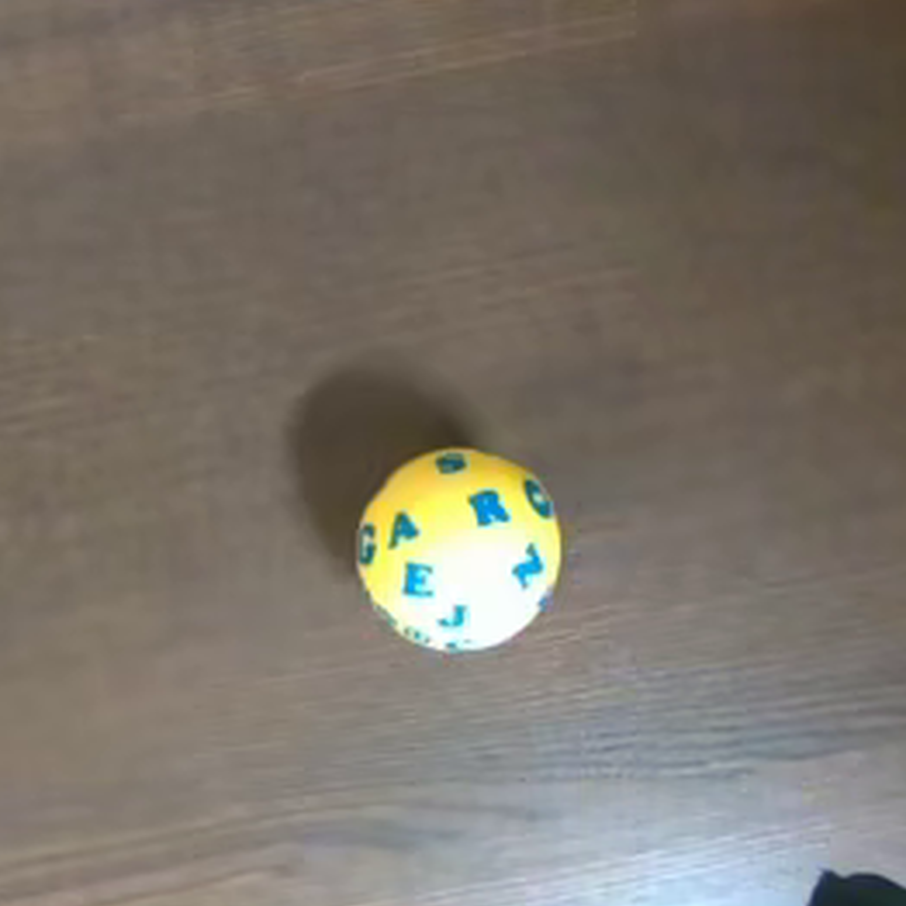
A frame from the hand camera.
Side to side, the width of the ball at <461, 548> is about six centimetres.
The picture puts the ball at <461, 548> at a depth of thirty-four centimetres.
